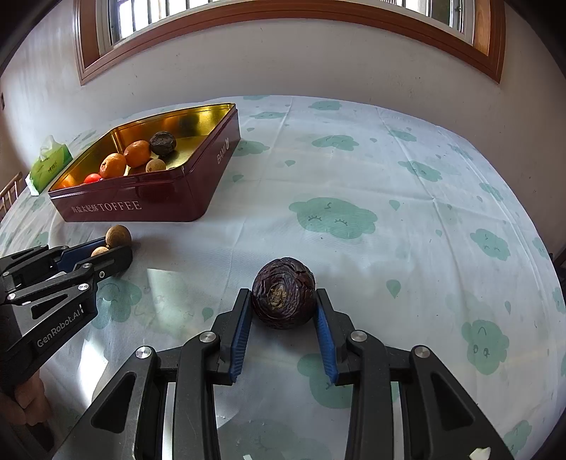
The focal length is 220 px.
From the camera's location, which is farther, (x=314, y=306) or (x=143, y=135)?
(x=143, y=135)

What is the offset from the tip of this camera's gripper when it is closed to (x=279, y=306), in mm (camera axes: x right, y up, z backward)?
(-3, 4, 25)

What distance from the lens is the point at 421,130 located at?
339mm

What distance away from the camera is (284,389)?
9.5 cm

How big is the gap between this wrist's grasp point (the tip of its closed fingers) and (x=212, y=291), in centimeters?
4.6

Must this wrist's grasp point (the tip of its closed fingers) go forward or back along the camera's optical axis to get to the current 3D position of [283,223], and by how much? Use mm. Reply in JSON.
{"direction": "forward", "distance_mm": 40}

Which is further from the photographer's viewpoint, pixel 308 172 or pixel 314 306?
pixel 308 172

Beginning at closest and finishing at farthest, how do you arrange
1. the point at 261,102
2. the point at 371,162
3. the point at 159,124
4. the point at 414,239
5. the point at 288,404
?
the point at 288,404 → the point at 414,239 → the point at 371,162 → the point at 159,124 → the point at 261,102

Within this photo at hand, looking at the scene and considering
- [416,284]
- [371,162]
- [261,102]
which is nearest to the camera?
[416,284]

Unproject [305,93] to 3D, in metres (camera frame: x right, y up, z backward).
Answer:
(0.062, 0.400, -0.497)

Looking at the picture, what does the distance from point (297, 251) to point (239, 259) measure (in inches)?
1.60

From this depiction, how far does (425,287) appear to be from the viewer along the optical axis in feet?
0.427

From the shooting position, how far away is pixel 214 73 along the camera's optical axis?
0.475 metres

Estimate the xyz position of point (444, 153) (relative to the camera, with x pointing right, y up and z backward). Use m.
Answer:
(0.283, 0.152, -0.280)

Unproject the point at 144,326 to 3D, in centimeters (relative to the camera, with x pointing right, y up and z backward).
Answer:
(-9.0, -5.6, -11.4)

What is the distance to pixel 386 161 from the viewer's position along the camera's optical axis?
9.38 inches

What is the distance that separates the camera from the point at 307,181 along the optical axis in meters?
0.204

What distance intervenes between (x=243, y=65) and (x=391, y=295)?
638mm

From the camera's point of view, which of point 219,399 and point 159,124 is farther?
point 159,124

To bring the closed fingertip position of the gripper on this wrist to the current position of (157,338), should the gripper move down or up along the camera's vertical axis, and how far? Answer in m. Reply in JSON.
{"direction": "down", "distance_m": 0.025}

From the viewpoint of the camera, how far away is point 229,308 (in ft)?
0.411

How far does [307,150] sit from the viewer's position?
0.810 ft

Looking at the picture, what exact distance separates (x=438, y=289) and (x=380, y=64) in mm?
574

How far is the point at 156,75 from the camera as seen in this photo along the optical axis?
18.54 inches

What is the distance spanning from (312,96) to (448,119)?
0.417 meters

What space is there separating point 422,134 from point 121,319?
1.688 ft

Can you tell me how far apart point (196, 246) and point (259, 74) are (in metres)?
0.558
